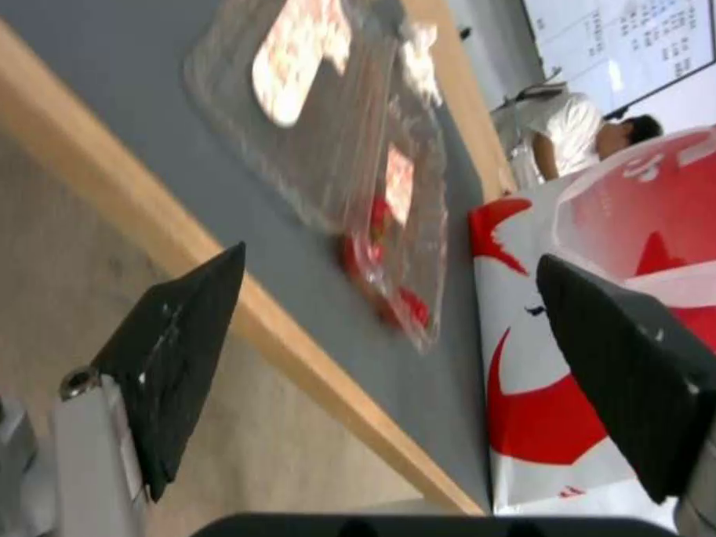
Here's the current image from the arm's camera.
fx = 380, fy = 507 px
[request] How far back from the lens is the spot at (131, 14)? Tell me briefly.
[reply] 16.2cm.
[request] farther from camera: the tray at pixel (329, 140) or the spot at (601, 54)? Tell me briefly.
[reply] The farther one is the spot at (601, 54).
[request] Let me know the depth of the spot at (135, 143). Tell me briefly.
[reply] It's roughly 15.3cm from the lens.
